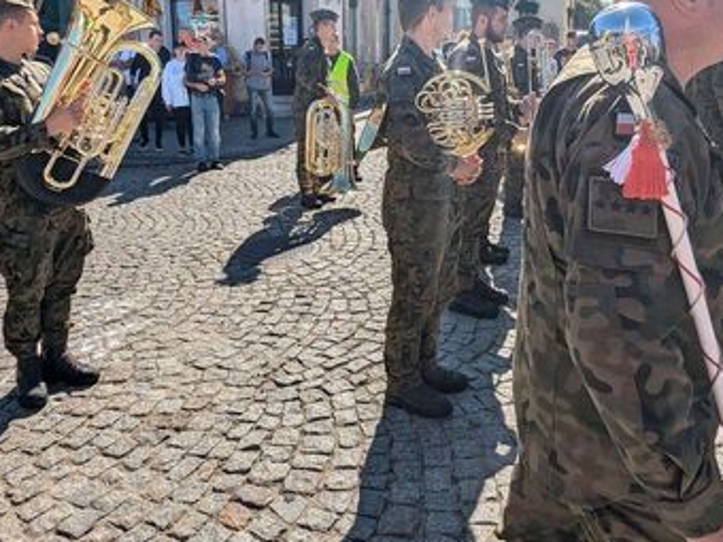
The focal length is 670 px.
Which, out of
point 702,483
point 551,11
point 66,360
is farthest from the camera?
point 551,11

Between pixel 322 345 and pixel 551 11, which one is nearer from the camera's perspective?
pixel 322 345

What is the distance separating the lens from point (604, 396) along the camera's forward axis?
4.56ft

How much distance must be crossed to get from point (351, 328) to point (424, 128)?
187 centimetres

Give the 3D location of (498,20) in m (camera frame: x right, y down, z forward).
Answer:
(1.15, -2.10, 5.24)

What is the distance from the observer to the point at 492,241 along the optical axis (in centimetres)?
675

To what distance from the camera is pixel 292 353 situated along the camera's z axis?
4.67m

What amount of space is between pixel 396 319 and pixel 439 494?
0.97 meters

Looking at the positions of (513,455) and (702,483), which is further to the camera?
(513,455)

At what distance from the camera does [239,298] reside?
18.4 feet

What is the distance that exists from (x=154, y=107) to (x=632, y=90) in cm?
1205

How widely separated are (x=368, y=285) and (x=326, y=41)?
11.2ft

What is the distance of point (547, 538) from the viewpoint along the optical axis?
6.12 ft

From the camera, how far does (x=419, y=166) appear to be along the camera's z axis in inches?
145

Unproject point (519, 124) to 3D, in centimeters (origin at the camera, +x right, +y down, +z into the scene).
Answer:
(130, -121, 523)

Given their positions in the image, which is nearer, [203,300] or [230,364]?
[230,364]

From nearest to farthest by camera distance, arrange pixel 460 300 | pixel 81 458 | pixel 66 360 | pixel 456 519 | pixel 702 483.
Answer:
1. pixel 702 483
2. pixel 456 519
3. pixel 81 458
4. pixel 66 360
5. pixel 460 300

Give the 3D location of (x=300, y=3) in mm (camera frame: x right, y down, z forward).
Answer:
(-1589, -7085, 16767)

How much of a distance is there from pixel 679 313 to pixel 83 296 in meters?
5.31

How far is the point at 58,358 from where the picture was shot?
4376mm

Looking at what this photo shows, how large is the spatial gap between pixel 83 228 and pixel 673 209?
12.2ft

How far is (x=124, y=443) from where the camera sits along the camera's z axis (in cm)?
381

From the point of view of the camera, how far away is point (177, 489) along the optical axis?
3427 millimetres
